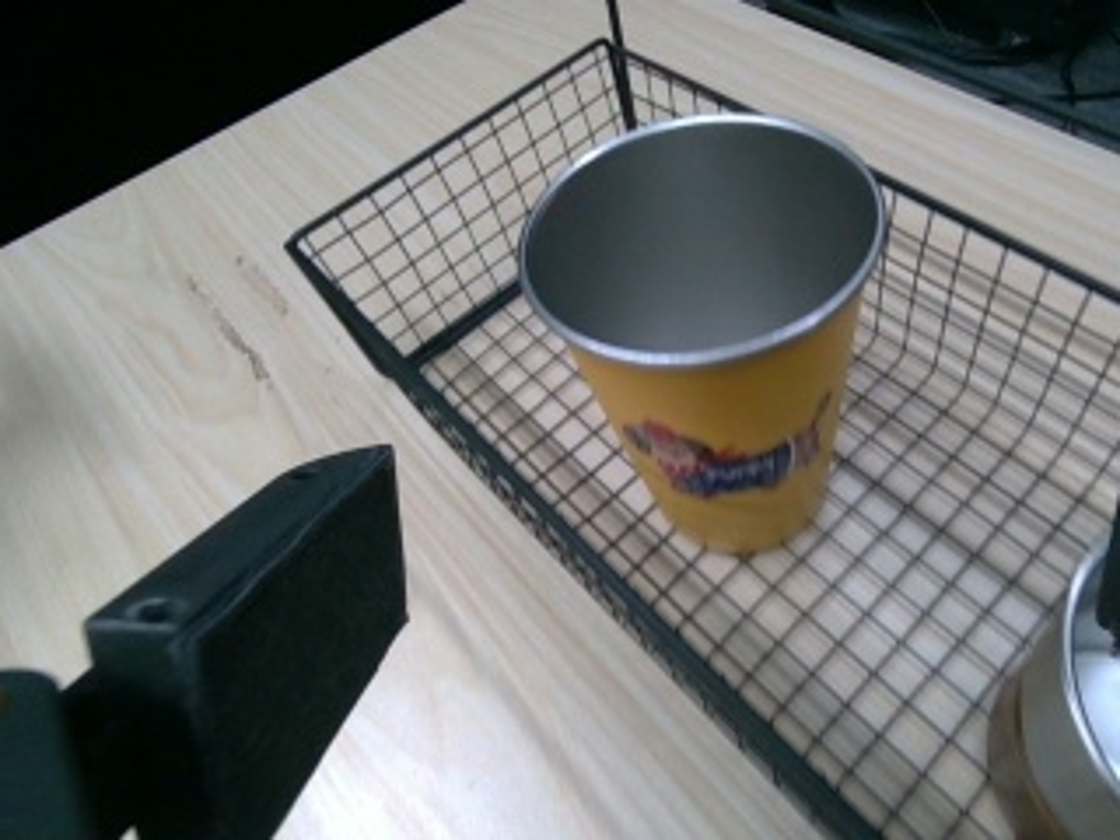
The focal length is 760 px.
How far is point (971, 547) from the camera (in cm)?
24.1
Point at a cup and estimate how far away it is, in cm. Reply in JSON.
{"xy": [705, 232], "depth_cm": 22.2}
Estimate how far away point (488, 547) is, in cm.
26.4
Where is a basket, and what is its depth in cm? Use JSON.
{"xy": [841, 638], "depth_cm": 22.9}
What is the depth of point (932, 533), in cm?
24.6
